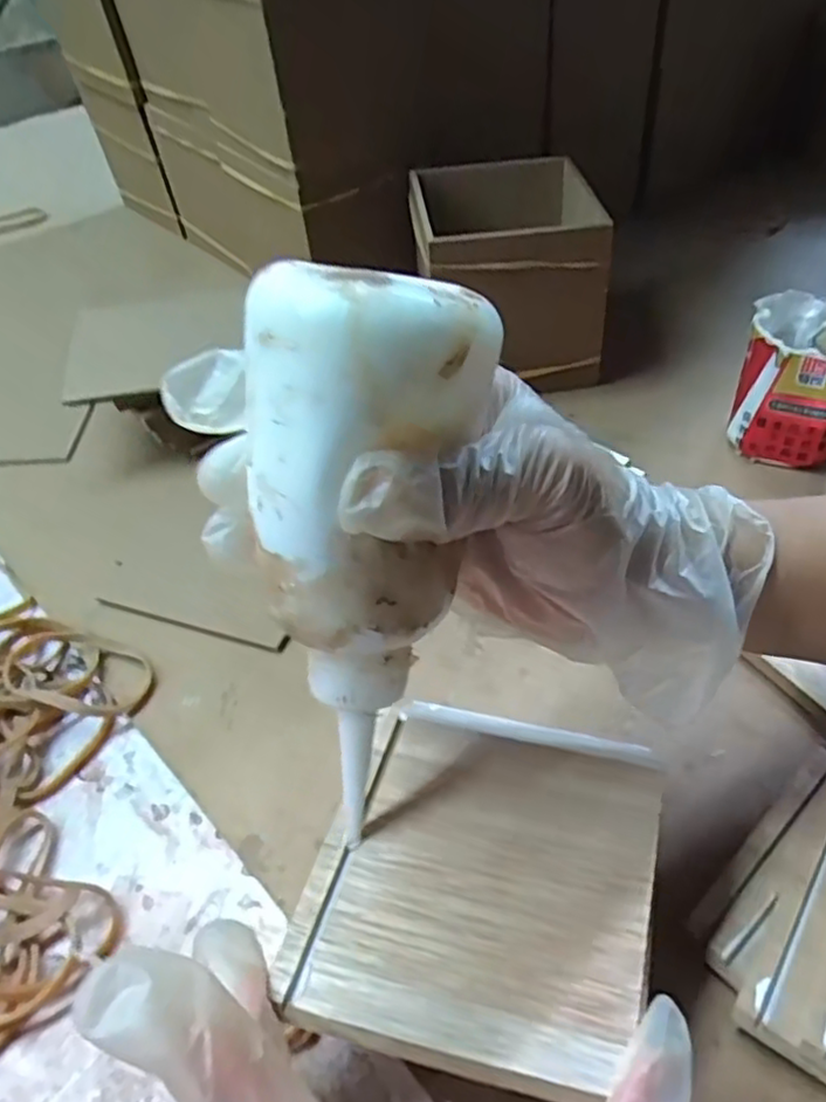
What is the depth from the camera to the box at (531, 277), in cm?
49.7
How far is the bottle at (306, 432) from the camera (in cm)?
20.0
